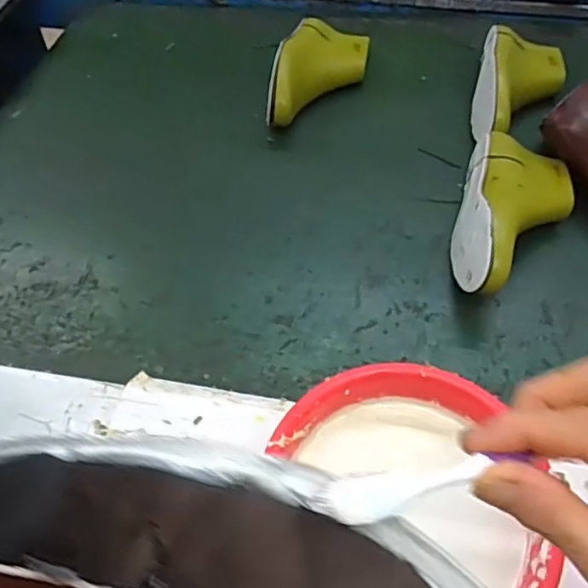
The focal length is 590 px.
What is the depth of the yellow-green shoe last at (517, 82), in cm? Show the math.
Edges: (504, 25), (504, 132)
True span ≈ 13.9 cm
Apparent span = 132 - 25 = 107 px
Distance = focal length * true span / apparent span = 590 * 13.9 / 107 = 76.6 cm
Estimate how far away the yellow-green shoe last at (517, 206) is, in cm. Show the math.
Edges: (508, 134), (468, 293)
True span ≈ 17.2 cm
Apparent span = sqrt((508 - 468)^2 + (293 - 134)^2) = 164 px
Distance = focal length * true span / apparent span = 590 * 17.2 / 164 = 61.9 cm
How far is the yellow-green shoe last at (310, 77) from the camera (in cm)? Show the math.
Edges: (267, 124), (369, 38)
True span ≈ 18.2 cm
Apparent span = sqrt((369 - 267)^2 + (124 - 38)^2) = 133 px
Distance = focal length * true span / apparent span = 590 * 18.2 / 133 = 80.7 cm
